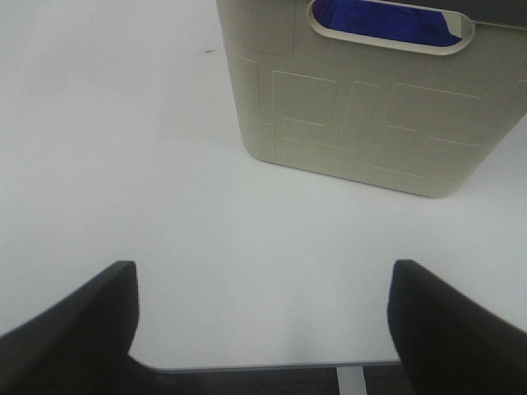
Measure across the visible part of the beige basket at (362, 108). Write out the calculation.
Physical span ≈ 18.0 cm
Edge pixels: (231, 80), (520, 119)
Span in the image = √((520 − 231)² + (119 − 80)²) = 292 px
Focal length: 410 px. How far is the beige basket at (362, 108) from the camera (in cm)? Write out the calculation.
Depth = focal length × physical span ÷ span in the image = 410 × 18.0 ÷ 292 = 25.3 cm
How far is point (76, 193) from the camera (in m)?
0.330
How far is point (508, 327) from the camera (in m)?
0.084
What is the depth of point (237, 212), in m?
0.325
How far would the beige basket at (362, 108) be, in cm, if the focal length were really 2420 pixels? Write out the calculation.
Depth = focal length × physical span ÷ span in the image = 2420 × 18.0 ÷ 292 = 149.2 cm
